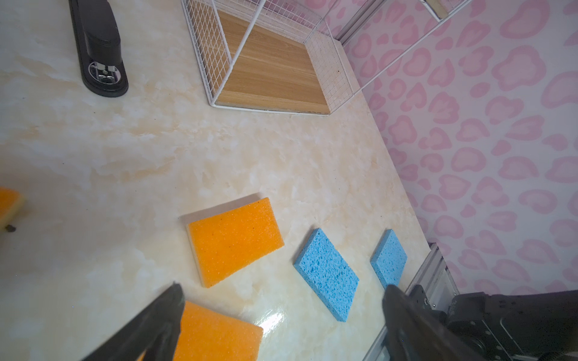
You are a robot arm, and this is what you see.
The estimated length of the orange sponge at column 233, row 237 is 112 millimetres.
